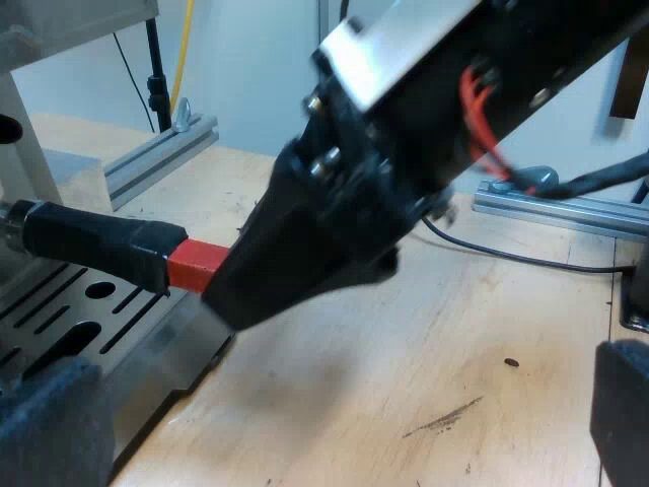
Query: Quick one: depth of the table at (x=406, y=354)?
1. 0.222 meters
2. 0.898 meters
3. 0.447 meters
Result: 3
Query: Where along the depth axis is the holder at (x=91, y=244), counting from the camera?
1. 2.291 meters
2. 0.278 meters
3. 1.134 meters
4. 0.561 meters
Result: 2
Query: Report the point-to-point distance between the table at (x=406, y=354) and the surface at (x=49, y=471).
1. 0.365 meters
2. 0.698 meters
Result: 1
